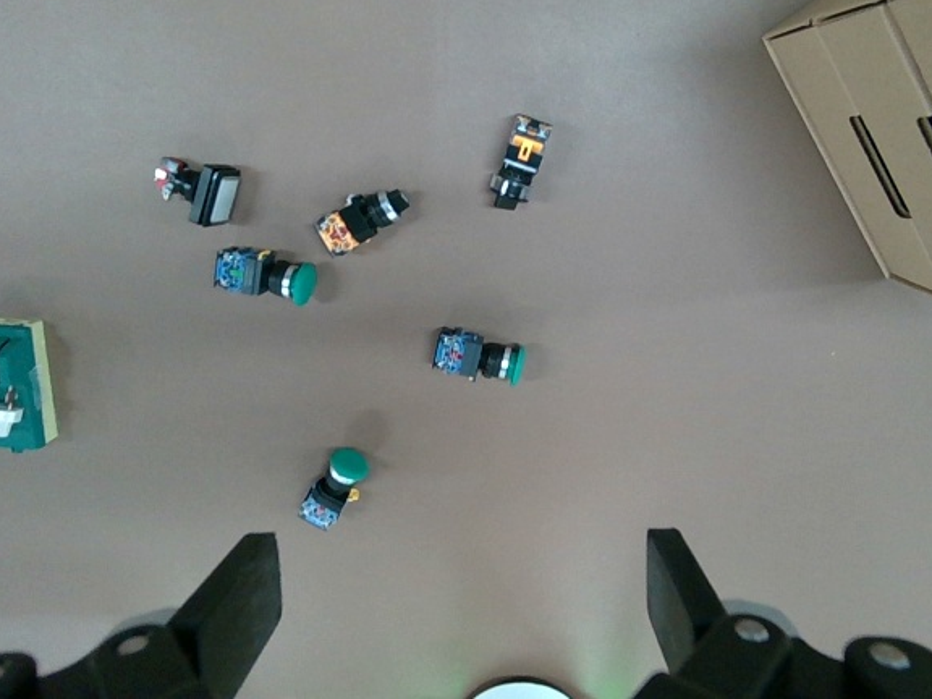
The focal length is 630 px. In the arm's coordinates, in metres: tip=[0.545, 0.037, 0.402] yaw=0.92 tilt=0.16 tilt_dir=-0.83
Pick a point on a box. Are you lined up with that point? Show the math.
Box: pixel (898, 67)
Where the gripper would land: (501, 254)
Gap right in the image ≈ 0.237 m
Gap up in the image ≈ 0.138 m
Image right, in the arm's axes = (cos(yaw), sin(yaw)) = (cos(0.92), sin(0.92)) = (0.606, 0.796)
Image up, in the arm's axes = (-sin(yaw), cos(yaw)) = (-0.796, 0.606)
Move = gap right * image right + gap up * image up = 0.237 * (0.606, 0.796) + 0.138 * (-0.796, 0.606) = (0.034, 0.272) m
New position = tip + move = (0.545, 0.037) + (0.034, 0.272) = (0.579, 0.309) m
Length of the move = sqrt(0.034^2 + 0.272^2) = 0.274 m
Lined up (within 0.02 m)? 0.274 >= 0.02, so no
